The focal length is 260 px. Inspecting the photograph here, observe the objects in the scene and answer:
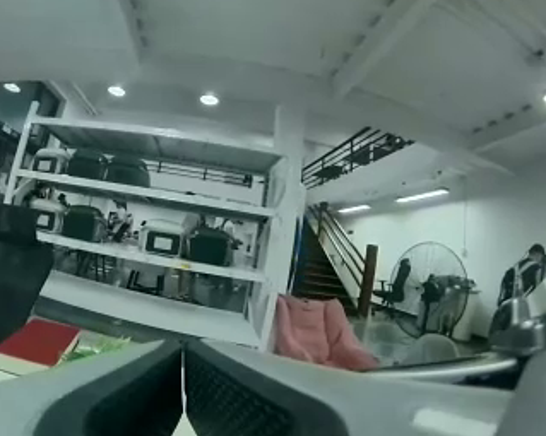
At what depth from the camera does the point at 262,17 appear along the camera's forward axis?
1.79 m

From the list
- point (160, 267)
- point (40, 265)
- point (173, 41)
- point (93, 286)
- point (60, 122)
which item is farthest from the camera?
point (160, 267)

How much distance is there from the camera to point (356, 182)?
569.2 cm

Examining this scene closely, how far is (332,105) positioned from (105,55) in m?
2.38

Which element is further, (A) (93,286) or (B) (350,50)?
(B) (350,50)

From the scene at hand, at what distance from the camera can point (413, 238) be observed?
5.39m

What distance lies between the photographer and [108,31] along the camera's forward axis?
66.27 inches

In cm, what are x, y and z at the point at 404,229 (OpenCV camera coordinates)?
(283.9, 25.3, 565.7)

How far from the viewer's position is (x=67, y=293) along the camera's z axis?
1.39 meters

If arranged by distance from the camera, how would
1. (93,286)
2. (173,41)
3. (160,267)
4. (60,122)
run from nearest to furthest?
(60,122)
(93,286)
(173,41)
(160,267)

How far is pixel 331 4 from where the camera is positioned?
1635 mm

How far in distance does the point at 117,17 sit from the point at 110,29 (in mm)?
448

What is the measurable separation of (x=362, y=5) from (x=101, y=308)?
2804 mm

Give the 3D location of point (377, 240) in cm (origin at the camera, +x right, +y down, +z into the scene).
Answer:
(250.4, 52.1, 637.1)

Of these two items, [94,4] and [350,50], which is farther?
[350,50]

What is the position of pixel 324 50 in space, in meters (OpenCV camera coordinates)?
(0.535, -1.466, 2.149)

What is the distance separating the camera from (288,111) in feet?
8.27

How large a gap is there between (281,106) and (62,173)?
2110 mm

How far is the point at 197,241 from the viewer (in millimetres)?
1678

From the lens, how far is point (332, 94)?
8.519ft

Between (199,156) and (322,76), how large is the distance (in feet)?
5.04

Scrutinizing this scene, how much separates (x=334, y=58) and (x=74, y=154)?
238.9 cm
